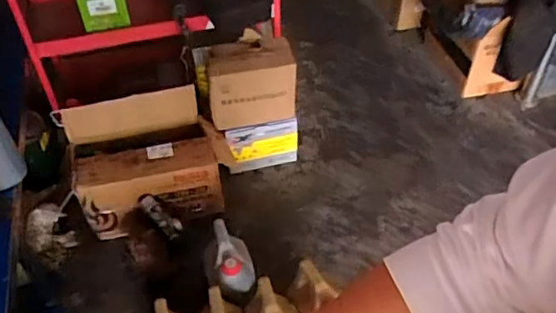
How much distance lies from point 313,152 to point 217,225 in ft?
2.168

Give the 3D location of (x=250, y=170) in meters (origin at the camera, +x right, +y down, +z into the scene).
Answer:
(-0.097, 0.049, 1.977)

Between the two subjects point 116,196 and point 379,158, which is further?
point 379,158

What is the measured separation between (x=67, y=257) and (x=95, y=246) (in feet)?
0.427

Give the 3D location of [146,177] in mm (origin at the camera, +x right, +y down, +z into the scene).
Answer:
(-390, 63, 1638)

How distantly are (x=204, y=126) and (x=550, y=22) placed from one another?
1334 millimetres

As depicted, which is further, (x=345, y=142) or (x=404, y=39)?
(x=404, y=39)

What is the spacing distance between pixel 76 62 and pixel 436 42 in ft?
4.991

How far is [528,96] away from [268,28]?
1.135 m

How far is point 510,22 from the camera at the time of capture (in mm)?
2015

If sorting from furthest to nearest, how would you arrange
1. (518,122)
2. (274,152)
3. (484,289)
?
(518,122) > (274,152) > (484,289)

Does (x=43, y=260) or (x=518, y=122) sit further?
(x=518, y=122)

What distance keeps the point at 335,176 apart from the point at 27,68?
3.635 feet

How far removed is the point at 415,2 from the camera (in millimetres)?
2439

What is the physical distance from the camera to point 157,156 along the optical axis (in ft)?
5.633

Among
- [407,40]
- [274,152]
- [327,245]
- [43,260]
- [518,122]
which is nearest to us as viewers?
[43,260]

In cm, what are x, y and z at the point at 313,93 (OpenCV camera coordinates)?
(14.7, -26.1, 228.7)

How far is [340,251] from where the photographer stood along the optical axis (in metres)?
1.762

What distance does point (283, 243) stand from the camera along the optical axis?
177.3cm

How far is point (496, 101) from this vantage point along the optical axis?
2.260 meters

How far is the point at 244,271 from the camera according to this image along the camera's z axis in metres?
1.444

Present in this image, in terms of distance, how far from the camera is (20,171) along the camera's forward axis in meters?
1.274

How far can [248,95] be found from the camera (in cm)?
177.9
